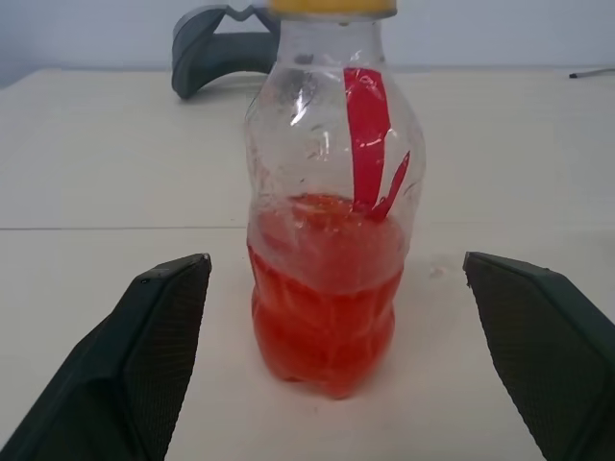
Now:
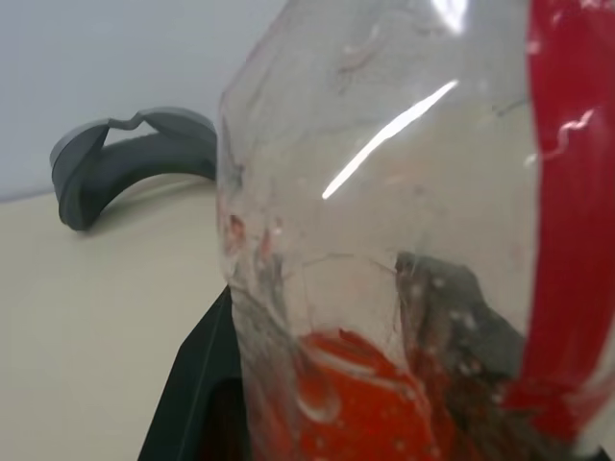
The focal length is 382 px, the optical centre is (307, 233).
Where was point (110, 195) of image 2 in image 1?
[209, 76]
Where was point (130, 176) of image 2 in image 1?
[228, 63]
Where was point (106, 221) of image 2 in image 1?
[201, 99]
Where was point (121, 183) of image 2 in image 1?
[220, 68]
